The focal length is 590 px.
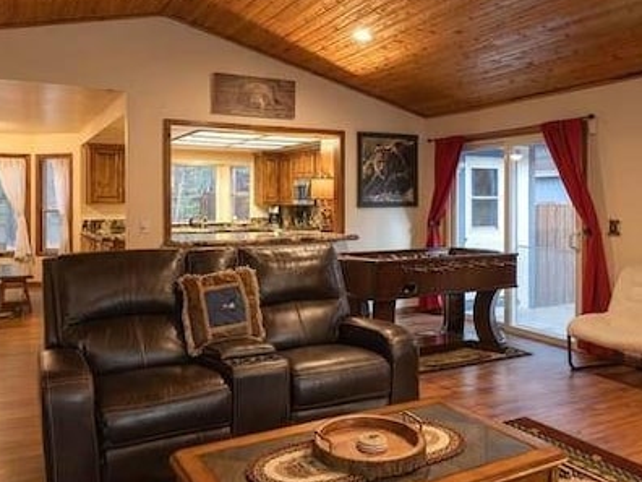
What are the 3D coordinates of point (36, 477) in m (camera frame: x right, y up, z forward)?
(-1.41, -1.17, 2.98)

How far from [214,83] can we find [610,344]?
13.9ft

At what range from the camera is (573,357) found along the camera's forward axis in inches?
205

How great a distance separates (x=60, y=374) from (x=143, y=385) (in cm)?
38

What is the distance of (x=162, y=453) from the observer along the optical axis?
2.76 metres

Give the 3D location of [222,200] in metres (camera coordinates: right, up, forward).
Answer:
(-1.72, 0.72, 10.33)

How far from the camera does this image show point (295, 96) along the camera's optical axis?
638cm

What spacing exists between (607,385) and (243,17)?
426 cm

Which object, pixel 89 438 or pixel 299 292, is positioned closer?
pixel 89 438

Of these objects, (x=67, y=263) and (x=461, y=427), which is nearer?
(x=461, y=427)

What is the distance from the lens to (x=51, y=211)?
9.26 metres

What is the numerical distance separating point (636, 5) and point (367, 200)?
3643 millimetres

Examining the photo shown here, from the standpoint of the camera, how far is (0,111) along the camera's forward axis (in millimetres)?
6806

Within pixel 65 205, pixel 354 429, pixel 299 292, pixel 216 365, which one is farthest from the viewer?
pixel 65 205

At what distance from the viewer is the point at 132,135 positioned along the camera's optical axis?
5571 mm

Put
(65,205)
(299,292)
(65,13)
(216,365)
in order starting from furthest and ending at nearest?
(65,205) > (65,13) > (299,292) > (216,365)

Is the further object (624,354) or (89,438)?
(624,354)

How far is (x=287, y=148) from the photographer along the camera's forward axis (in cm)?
948

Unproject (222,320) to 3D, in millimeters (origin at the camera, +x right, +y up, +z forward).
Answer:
(-545, -436, 3306)

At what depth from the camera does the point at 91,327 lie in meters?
3.14

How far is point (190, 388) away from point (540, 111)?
4.47 metres

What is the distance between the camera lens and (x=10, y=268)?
7468 millimetres

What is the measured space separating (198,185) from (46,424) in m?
7.96
